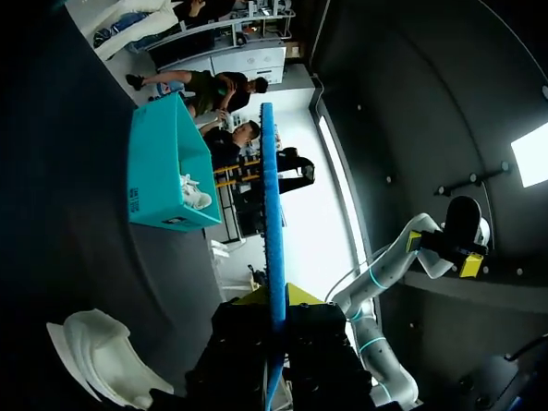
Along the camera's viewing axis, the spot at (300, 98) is 3.45 m out.
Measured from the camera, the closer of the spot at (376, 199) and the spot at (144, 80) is the spot at (144, 80).
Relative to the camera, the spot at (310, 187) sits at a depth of 3.41 m.
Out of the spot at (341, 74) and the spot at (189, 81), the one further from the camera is the spot at (341, 74).
